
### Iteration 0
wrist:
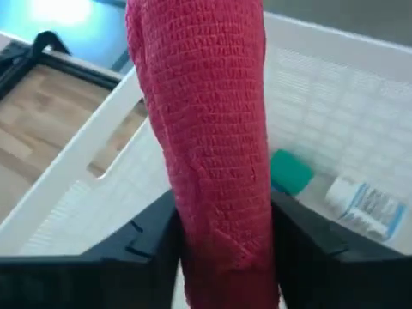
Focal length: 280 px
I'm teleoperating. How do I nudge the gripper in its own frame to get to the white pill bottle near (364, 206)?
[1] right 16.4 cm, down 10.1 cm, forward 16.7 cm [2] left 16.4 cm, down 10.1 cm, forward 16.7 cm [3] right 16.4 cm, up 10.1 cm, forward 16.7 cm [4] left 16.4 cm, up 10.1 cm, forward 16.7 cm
1

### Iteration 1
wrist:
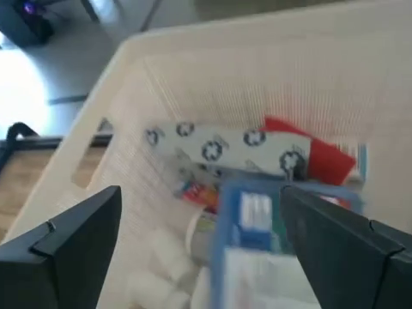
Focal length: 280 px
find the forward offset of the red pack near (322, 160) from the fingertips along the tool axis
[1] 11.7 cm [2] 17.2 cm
2
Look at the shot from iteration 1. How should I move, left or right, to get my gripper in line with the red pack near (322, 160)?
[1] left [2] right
2
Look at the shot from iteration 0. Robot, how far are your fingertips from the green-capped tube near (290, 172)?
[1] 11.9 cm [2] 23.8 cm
2
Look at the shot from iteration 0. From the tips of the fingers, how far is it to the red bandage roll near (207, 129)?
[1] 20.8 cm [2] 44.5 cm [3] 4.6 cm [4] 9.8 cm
3
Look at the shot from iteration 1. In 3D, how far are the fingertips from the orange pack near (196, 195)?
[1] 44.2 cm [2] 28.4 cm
2
